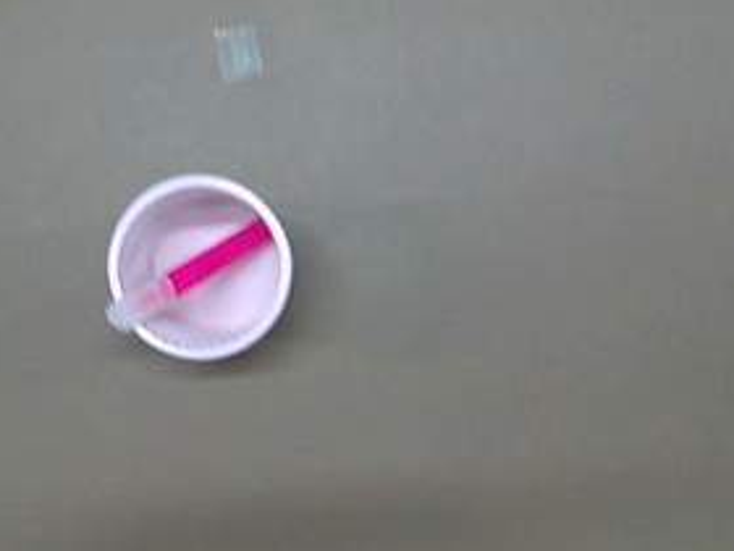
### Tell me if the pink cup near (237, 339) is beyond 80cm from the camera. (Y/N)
N.

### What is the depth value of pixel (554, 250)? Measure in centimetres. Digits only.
59.4

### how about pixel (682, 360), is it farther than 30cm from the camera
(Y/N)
Y.

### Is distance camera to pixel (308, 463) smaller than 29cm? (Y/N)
N.

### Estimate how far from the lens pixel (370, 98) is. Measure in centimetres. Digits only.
58.5

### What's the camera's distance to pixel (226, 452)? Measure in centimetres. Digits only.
59.5

